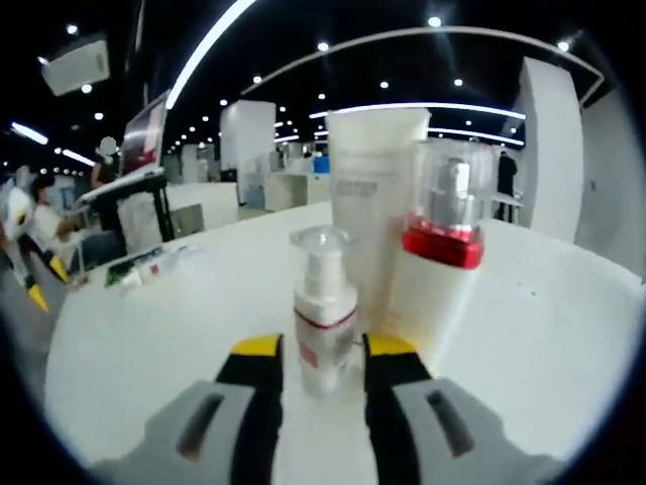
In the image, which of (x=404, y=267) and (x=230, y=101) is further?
(x=230, y=101)

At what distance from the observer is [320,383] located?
113 mm

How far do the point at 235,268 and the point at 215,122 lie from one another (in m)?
6.21

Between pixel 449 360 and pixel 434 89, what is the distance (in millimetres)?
4867

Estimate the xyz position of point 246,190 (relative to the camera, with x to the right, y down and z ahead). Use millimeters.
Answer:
(-1651, -1084, 4291)

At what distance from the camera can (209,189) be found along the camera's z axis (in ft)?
5.73

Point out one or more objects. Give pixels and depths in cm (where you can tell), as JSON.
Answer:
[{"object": "small clear pump bottle", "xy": [323, 329]}, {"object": "tall white tube", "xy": [373, 192], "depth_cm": 10.2}, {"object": "white table", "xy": [525, 344]}]

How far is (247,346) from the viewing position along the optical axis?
85mm

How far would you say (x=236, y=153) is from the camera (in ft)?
13.04

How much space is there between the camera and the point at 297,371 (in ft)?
0.49

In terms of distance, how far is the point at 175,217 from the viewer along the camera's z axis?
1.62 m

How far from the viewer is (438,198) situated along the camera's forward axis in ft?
0.25

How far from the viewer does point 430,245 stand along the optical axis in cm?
7.5

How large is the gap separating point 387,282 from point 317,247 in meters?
0.05

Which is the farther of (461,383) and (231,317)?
(231,317)

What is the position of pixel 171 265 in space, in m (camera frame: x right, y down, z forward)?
(-0.279, 0.046, 0.315)

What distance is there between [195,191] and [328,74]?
3485mm

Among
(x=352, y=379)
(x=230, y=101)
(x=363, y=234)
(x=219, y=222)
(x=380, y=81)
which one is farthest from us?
(x=230, y=101)
